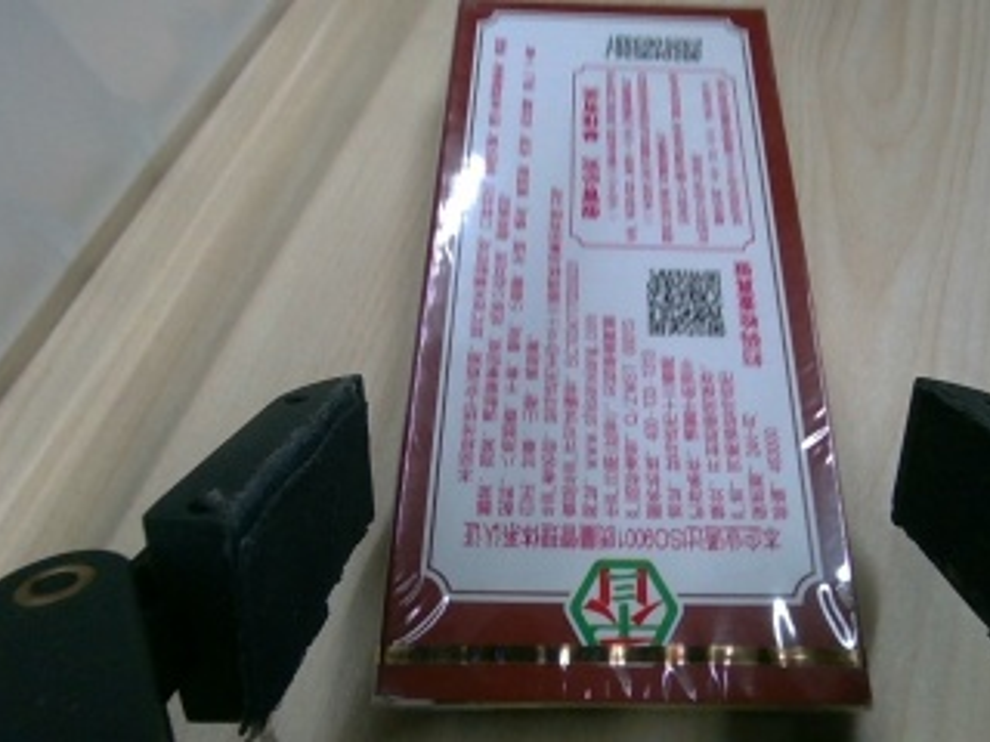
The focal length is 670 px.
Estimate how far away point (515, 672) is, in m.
0.078
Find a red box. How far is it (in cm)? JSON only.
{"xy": [620, 357], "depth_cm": 9.5}
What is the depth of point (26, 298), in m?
0.112
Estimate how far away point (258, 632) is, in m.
0.065
